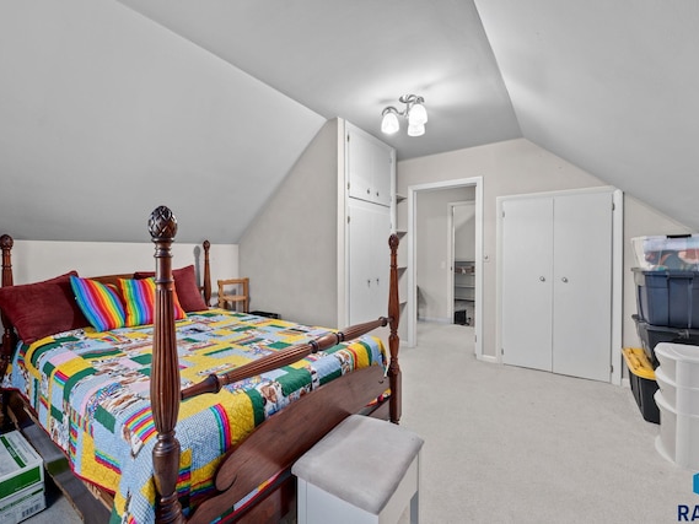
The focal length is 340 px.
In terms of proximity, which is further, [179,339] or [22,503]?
[179,339]

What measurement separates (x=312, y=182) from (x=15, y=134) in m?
2.16

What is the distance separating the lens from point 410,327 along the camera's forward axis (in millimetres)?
4312

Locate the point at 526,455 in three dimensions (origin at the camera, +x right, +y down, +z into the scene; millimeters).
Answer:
(1051, 1157, 2051)

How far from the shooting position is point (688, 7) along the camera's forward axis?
0.96 m

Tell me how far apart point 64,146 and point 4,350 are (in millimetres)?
1424

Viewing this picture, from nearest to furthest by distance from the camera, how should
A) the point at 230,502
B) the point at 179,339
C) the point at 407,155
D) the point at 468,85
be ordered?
the point at 230,502 → the point at 179,339 → the point at 468,85 → the point at 407,155

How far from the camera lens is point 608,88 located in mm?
1670

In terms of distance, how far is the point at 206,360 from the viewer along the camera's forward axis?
1.68 metres

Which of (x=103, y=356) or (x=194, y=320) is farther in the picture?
(x=194, y=320)

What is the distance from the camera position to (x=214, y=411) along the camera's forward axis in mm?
1122

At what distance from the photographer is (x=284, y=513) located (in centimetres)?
130

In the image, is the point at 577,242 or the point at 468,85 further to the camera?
the point at 577,242

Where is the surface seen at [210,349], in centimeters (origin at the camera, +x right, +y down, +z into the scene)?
(-78, 49, 187)

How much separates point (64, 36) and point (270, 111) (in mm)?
1370

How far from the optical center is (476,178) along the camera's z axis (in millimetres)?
3863

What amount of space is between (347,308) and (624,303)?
8.34ft

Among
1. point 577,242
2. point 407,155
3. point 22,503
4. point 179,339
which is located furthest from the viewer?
point 407,155

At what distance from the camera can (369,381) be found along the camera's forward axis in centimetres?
182

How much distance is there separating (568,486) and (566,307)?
79.0 inches

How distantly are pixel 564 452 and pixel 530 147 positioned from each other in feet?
9.23

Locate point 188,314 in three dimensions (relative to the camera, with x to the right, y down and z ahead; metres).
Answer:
(-1.40, 0.46, 2.89)

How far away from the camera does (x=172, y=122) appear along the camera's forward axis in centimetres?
239
